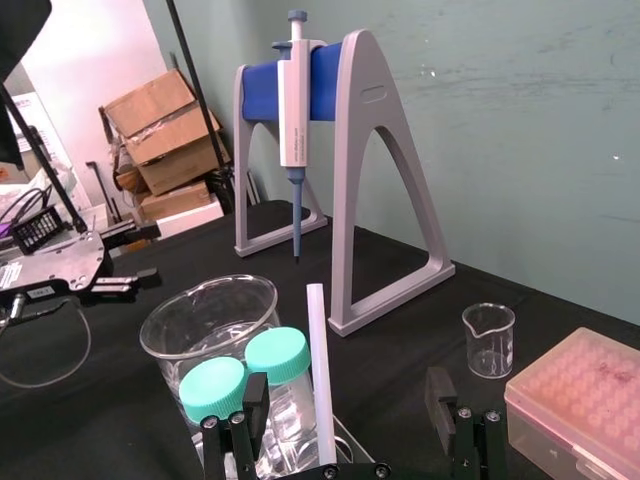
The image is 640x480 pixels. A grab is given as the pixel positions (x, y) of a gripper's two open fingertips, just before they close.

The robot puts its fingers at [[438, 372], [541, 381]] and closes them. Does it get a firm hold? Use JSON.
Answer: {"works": false, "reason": "slips"}

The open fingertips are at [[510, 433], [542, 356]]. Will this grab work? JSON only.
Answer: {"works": false, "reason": "misses"}

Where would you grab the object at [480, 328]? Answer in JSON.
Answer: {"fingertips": [[451, 344], [530, 349]]}

